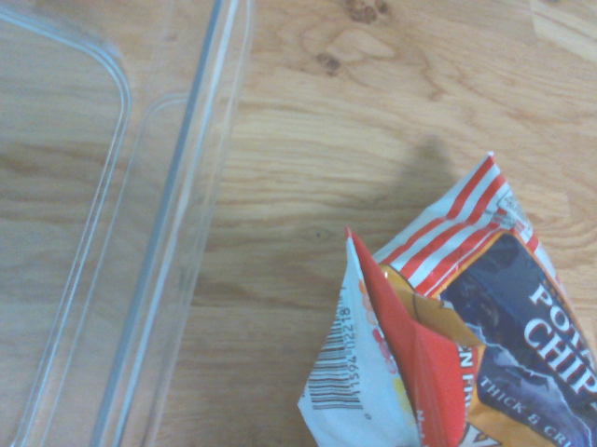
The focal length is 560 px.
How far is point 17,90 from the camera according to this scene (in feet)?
0.669

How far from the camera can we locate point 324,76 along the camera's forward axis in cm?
25.7

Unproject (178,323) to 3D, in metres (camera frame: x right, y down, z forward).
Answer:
(-0.044, 0.038, 0.206)

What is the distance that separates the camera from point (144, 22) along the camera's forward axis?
0.758 ft

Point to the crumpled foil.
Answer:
(449,344)

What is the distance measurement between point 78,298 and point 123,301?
0.048ft

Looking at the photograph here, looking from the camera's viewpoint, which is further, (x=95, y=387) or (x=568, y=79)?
(x=568, y=79)

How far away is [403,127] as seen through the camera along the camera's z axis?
0.268 m

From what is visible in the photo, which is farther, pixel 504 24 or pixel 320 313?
pixel 504 24

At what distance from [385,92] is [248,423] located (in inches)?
6.28

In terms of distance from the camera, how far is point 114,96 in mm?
218

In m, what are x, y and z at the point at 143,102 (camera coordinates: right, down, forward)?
(-0.061, -0.045, 0.222)

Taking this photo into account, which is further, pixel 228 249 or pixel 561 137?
pixel 561 137

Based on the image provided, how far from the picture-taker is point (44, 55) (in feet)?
0.693

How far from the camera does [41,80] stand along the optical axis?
0.684 ft

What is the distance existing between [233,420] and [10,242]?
0.322 feet

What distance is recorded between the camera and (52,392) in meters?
0.184

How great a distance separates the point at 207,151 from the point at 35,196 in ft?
0.211
